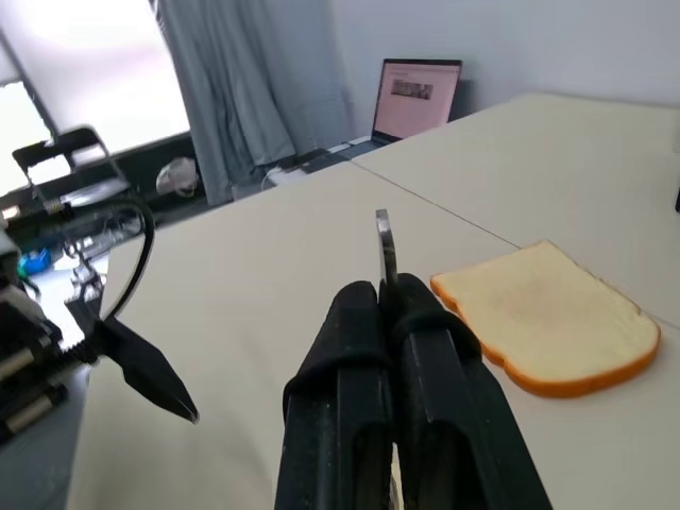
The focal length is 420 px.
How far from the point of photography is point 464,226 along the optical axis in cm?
42.8

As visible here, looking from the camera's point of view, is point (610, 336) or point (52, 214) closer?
point (52, 214)

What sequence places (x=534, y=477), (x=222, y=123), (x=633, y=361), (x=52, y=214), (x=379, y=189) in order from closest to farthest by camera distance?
(x=534, y=477) → (x=52, y=214) → (x=633, y=361) → (x=379, y=189) → (x=222, y=123)

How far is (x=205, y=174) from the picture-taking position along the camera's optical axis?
51.14 inches

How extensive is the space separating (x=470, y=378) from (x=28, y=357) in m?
0.202

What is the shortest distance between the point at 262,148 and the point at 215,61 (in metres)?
0.272

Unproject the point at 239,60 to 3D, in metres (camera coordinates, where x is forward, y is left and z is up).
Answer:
(1.173, 0.279, 0.552)

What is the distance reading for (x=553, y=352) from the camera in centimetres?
25.6

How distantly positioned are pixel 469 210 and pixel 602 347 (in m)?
0.228

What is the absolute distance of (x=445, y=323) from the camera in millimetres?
70

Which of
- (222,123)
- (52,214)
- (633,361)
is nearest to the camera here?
(52,214)

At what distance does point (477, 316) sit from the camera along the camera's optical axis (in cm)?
29.7

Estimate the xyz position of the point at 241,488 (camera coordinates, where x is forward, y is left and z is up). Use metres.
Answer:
(0.236, 0.055, -0.132)

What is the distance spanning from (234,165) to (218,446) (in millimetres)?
1152

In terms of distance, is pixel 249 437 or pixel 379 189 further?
pixel 379 189

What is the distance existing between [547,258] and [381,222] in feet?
0.936

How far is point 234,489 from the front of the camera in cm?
23.7

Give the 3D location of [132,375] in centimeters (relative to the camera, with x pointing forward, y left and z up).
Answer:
(20.1, 10.0, -5.8)

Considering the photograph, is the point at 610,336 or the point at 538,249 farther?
the point at 538,249

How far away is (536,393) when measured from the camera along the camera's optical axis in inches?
9.73

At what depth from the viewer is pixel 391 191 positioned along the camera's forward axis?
548 millimetres

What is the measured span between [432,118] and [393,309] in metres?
0.952

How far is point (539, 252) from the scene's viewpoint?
344 mm
